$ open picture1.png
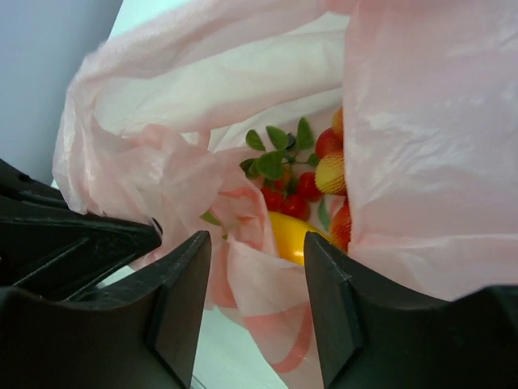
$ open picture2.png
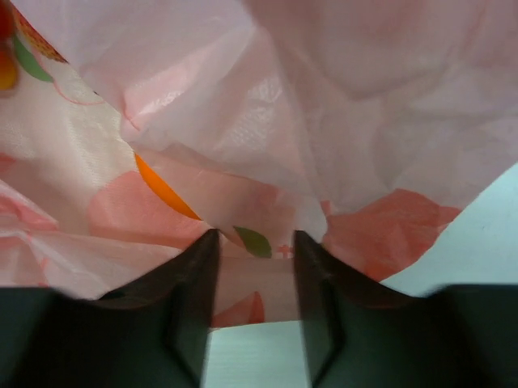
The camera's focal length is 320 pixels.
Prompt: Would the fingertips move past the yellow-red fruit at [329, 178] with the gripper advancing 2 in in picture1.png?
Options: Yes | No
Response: No

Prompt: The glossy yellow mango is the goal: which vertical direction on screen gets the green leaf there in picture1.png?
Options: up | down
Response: down

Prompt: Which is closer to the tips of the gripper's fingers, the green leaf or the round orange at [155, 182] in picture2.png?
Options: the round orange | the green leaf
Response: the green leaf

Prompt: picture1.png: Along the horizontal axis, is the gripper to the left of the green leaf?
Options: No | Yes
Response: Yes

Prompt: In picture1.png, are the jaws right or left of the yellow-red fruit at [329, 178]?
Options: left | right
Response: left

